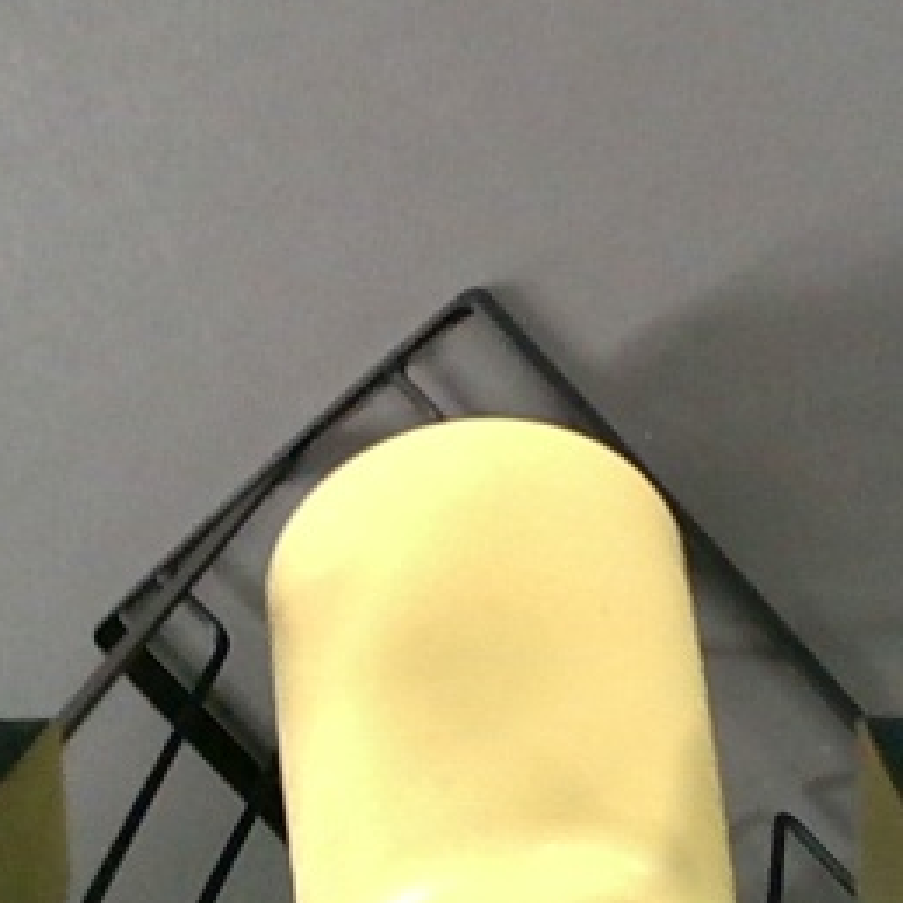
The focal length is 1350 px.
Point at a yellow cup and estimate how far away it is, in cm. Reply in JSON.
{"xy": [496, 796], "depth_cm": 17.1}
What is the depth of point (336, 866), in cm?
17.8
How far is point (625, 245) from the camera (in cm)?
30.6
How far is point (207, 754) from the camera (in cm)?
33.9
